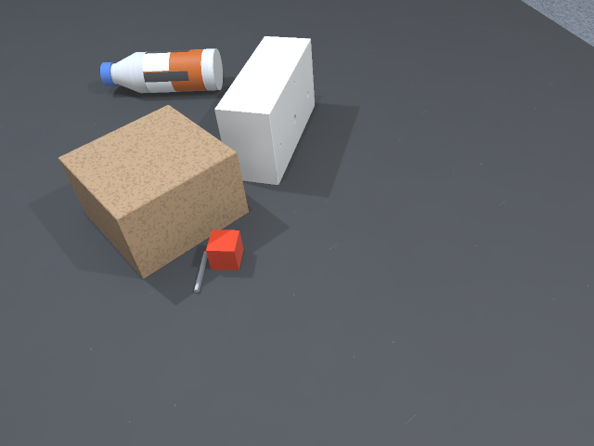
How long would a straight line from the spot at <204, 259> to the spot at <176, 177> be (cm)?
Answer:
7.8 centimeters
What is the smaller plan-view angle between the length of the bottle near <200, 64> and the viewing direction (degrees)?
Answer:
82°
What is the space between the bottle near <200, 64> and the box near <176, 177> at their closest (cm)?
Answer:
13.2 centimeters
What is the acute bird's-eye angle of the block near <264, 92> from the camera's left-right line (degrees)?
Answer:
74°
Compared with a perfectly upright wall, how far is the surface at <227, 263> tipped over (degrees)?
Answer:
0°
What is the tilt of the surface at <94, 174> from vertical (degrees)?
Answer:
90°
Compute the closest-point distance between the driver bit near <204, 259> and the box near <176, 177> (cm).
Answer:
1.3 centimeters
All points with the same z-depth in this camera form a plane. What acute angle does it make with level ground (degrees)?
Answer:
45°
